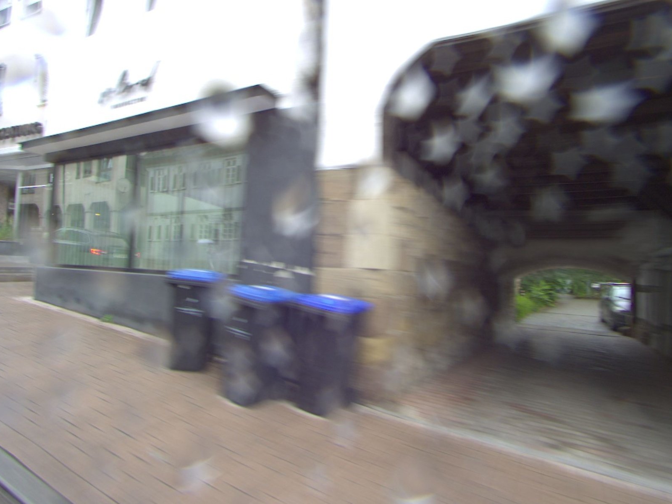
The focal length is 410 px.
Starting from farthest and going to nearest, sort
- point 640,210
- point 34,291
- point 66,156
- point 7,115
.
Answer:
point 7,115
point 640,210
point 34,291
point 66,156

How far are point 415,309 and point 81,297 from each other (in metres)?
5.32

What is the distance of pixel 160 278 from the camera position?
224 inches

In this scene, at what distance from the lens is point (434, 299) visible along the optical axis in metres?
6.03

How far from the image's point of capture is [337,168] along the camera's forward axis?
4.53m

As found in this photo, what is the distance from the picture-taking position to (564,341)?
1122 cm

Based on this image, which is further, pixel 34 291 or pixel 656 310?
pixel 656 310

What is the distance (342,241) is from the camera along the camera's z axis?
4.48 meters

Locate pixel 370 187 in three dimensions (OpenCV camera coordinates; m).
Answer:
(0.35, -0.65, 4.34)

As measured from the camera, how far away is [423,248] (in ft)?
18.2

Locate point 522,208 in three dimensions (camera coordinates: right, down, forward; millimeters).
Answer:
(5154, -1143, 11607)

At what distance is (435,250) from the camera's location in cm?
608

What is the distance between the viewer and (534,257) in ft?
73.9

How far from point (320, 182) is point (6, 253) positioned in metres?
11.6

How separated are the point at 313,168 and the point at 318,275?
1.14m

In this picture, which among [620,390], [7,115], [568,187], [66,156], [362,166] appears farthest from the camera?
[7,115]

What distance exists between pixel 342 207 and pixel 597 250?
29.7 metres

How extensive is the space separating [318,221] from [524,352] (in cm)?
660

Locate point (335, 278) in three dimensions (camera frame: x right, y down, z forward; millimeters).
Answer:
(-3, 277, 4471)

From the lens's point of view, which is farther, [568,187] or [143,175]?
[568,187]

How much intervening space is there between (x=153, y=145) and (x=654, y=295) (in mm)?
12037

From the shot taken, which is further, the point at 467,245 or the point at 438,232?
the point at 467,245

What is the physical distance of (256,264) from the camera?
16.1 ft
